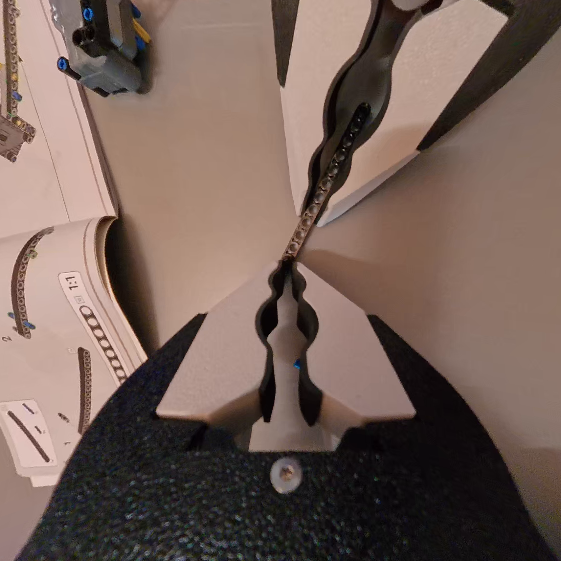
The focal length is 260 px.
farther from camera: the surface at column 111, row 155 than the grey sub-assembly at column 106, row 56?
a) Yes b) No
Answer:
a
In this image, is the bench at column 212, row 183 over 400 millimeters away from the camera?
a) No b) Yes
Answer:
a
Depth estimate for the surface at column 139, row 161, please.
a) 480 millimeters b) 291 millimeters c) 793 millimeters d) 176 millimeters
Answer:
d
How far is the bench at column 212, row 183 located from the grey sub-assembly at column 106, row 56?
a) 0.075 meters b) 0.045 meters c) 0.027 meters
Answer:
a
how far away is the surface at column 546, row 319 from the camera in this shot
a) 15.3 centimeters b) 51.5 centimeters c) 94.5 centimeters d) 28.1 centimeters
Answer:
a
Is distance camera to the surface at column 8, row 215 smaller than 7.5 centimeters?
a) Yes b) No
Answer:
b
